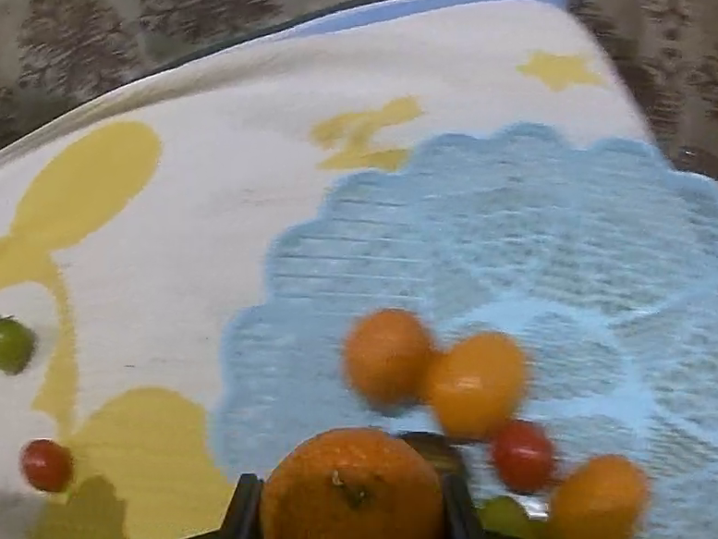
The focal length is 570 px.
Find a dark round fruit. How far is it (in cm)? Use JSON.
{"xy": [6, 338], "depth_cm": 31.8}
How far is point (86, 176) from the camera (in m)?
0.41
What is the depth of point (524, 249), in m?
0.24
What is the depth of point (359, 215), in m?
0.24
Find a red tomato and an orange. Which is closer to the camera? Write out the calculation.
Red tomato: at (519, 447), depth ≈ 19.3 cm
Orange: at (350, 505), depth ≈ 10.1 cm
Compare the depths: 10.1 < 19.3
Answer: orange
